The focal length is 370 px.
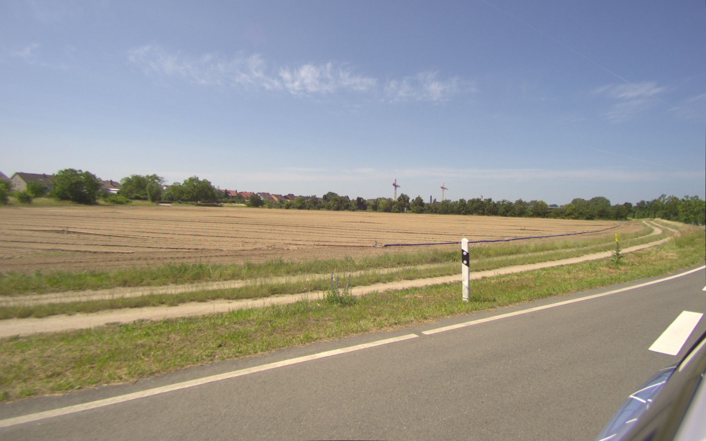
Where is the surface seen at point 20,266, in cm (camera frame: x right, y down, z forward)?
(-866, 127, 963)

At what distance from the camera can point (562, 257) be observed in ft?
50.1

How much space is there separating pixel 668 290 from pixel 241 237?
18992 mm

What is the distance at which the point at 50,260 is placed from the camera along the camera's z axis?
10.7m

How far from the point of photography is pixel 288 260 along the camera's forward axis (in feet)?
36.6

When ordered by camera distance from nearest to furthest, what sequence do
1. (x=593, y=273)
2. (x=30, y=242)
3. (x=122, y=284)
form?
(x=122, y=284)
(x=593, y=273)
(x=30, y=242)

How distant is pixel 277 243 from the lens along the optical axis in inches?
666

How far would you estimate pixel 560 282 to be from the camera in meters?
8.49

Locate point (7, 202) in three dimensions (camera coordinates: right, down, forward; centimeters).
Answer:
(-6506, -257, 6965)

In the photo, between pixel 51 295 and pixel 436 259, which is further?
pixel 436 259

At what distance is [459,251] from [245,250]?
336 inches

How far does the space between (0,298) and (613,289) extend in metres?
12.5

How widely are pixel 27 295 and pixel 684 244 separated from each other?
30.2 m

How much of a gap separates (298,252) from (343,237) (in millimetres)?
9202

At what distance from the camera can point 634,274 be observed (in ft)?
32.0

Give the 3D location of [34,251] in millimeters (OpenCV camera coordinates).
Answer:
(-10602, 1150, 12340)

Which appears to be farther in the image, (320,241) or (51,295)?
(320,241)

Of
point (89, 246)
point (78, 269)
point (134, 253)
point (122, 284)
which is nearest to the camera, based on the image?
point (122, 284)

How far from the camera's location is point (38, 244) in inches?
578

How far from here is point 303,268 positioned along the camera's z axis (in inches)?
419

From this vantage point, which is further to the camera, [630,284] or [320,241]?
[320,241]

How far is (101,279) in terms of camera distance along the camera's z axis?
27.5 ft

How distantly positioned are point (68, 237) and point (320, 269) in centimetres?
1531
